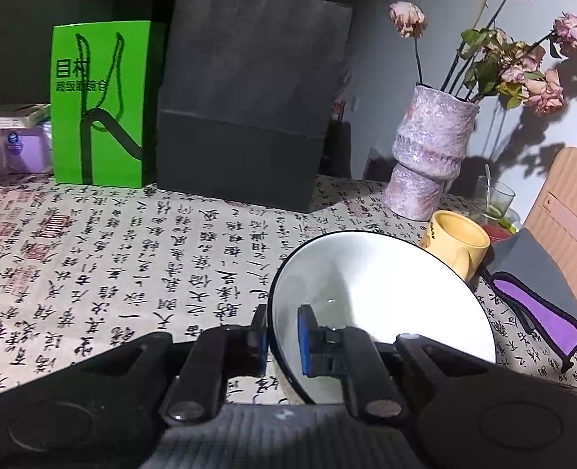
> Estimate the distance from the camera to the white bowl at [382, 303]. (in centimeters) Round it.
Around 20 cm.
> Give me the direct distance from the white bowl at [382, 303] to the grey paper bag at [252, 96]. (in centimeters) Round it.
Around 37 cm.
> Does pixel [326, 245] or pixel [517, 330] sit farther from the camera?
Pixel [517, 330].
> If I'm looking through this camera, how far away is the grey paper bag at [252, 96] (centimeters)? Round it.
Around 46 cm.
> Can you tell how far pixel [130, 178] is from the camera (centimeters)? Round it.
Around 51 cm.
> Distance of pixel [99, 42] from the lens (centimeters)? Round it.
Around 39 cm.
